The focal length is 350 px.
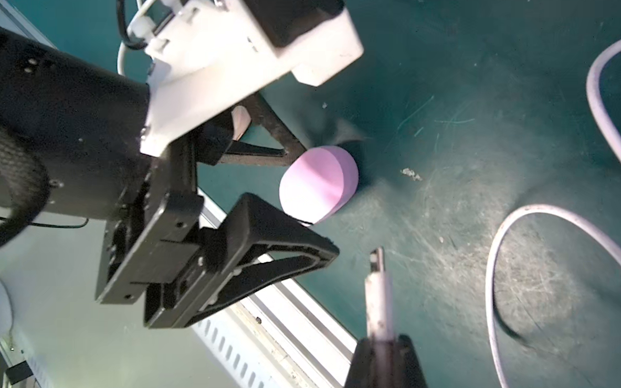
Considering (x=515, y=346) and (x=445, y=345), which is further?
(x=445, y=345)

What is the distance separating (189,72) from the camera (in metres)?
0.135

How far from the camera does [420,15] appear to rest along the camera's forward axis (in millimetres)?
198

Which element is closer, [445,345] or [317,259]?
[317,259]

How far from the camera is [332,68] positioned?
139 millimetres

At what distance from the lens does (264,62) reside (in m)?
0.126

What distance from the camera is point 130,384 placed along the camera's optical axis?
19.77 inches

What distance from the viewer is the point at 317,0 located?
0.390 ft

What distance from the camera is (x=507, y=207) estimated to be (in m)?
0.185

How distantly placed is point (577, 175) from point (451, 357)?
0.132m

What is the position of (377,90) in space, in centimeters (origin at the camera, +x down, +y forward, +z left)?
(-6.5, 22.4, -4.5)

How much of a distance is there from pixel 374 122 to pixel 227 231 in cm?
12.1

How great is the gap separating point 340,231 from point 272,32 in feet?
0.539

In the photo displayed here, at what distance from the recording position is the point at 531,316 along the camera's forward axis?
0.614ft

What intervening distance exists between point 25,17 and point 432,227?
60.9cm

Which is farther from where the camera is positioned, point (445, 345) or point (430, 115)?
point (445, 345)

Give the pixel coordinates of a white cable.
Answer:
(591, 90)

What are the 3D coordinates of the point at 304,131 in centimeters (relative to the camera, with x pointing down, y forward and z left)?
(-4.5, 26.8, 0.3)
